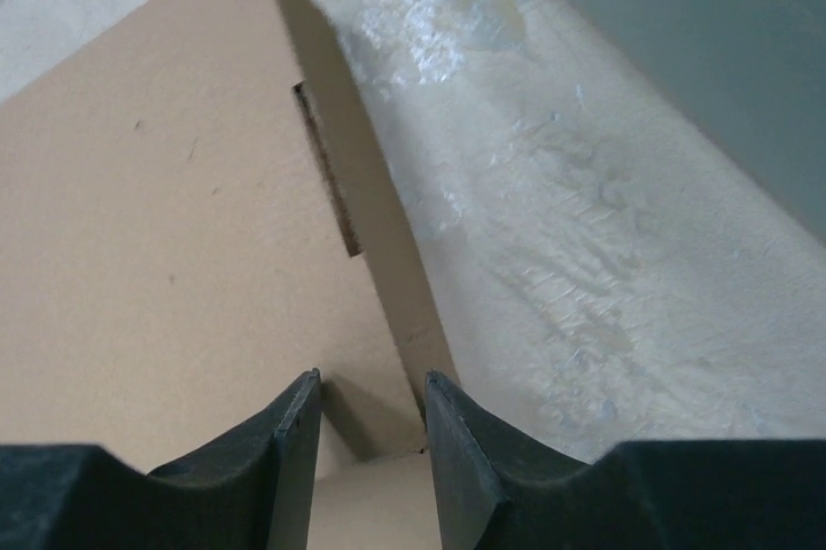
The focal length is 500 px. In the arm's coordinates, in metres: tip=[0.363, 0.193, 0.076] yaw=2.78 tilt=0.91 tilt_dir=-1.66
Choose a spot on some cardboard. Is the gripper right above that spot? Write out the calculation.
Cardboard: at (125, 281)
Spot straight below the gripper: (373, 369)
Error right in the image ≈ -0.095 m
Error up in the image ≈ 0.027 m
Image right, in the arm's axes = (cos(yaw), sin(yaw)) = (cos(2.78), sin(2.78)) = (-0.935, 0.354)
Image up, in the arm's axes = (-sin(yaw), cos(yaw)) = (-0.354, -0.935)
Move = error right × image right + error up × image up = -0.095 × (-0.935, 0.354) + 0.027 × (-0.354, -0.935) = (0.079, -0.059) m
Target = tip + move = (0.363, 0.193) + (0.079, -0.059) = (0.442, 0.134) m
Distance to move = √(0.079² + (-0.059)²) = 0.099 m
Lined up (within 0.02 m)? 0.099 ≥ 0.02, so no
